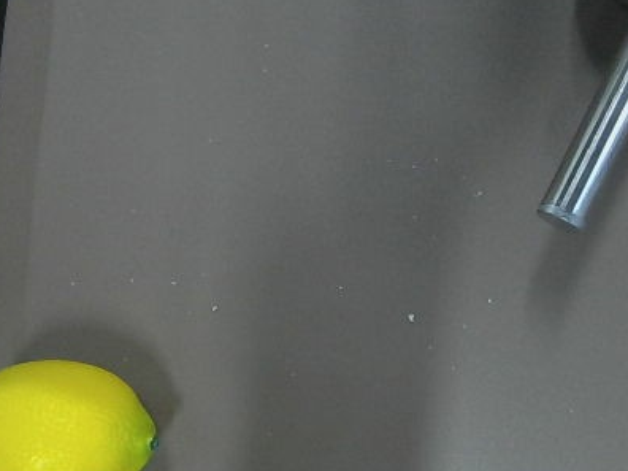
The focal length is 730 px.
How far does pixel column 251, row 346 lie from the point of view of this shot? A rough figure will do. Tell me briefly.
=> Roughly 359 millimeters.
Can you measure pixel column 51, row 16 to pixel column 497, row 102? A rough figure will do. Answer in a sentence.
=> It's about 233 millimeters.
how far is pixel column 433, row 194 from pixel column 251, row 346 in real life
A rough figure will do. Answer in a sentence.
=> My estimate is 115 millimeters.
